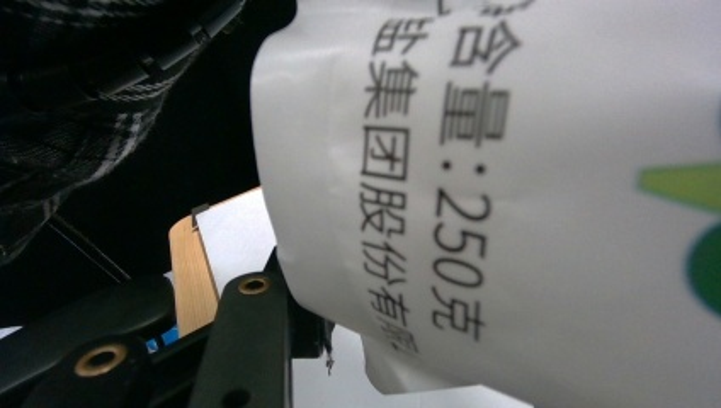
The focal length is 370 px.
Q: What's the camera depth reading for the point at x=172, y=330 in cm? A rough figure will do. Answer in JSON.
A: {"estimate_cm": 35}
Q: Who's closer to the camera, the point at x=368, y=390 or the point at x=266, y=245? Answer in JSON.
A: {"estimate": "point at x=368, y=390"}
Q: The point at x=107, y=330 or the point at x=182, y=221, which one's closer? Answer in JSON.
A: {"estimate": "point at x=107, y=330"}
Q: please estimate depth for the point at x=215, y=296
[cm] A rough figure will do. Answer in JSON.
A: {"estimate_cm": 30}
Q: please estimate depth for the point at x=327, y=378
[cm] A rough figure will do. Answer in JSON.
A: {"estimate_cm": 20}
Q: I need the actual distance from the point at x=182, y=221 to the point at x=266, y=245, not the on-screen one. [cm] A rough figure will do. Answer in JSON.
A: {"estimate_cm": 16}
